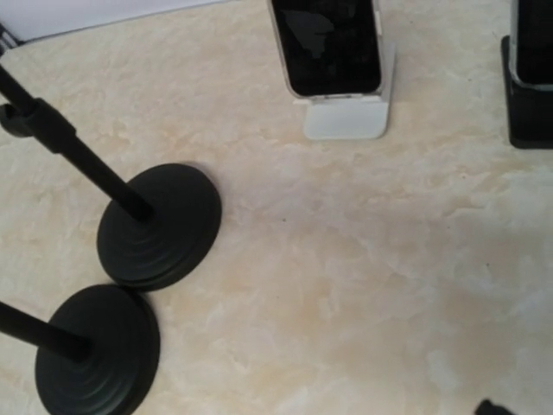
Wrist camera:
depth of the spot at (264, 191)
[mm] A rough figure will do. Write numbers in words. three hundred thirty-nine millimetres
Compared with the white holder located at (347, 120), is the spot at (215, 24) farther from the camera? yes
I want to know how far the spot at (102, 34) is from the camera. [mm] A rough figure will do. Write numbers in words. five hundred ninety-six millimetres
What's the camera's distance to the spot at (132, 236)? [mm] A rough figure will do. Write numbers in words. three hundred thirty-seven millimetres
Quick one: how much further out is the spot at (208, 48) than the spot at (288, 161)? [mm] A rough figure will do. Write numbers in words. one hundred twenty-four millimetres
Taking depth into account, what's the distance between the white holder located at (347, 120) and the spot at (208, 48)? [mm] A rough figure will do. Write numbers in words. two hundred fourteen millimetres
